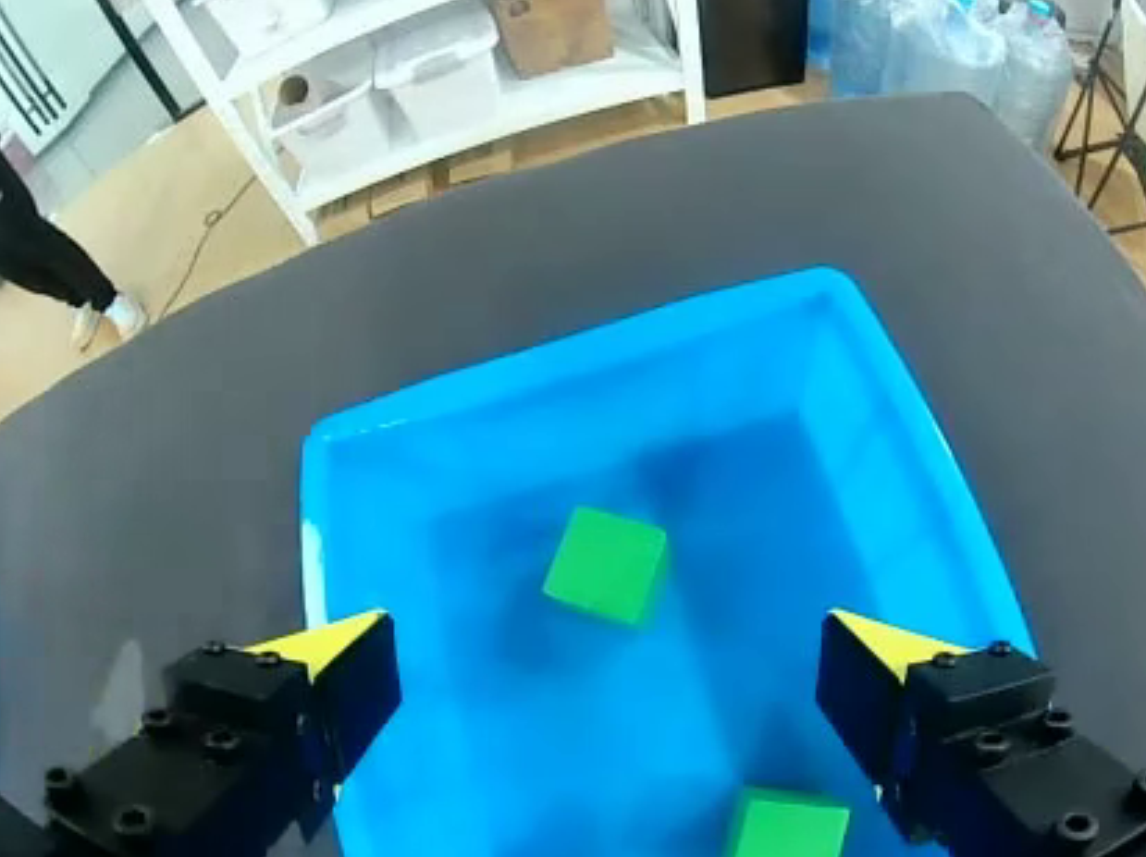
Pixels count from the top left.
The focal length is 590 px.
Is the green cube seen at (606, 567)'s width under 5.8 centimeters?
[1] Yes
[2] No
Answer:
1
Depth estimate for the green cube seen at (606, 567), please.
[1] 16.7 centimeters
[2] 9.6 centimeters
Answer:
1
